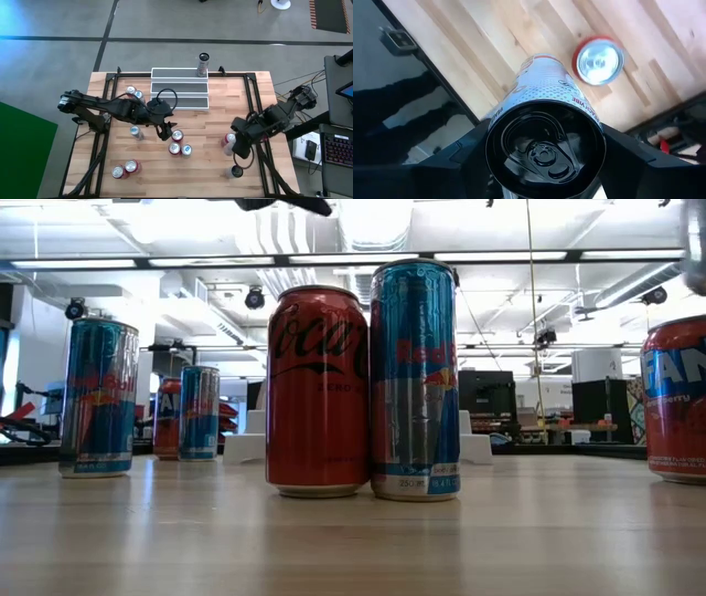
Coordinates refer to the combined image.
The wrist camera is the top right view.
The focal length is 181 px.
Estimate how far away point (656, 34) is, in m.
0.30
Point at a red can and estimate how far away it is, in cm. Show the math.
Pixel: (599, 61)
Edge pixels: (579, 44), (614, 78)
Apparent span = √((614 − 579)² + (78 − 44)²) = 49 px
Physical span ≈ 6.0 cm
Depth = focal length × physical span / apparent span = 181 × 6.0 / 49 = 22.2 cm
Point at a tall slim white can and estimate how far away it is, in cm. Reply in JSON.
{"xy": [540, 100], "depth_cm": 7.5}
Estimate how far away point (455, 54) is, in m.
0.39
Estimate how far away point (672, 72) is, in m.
0.31
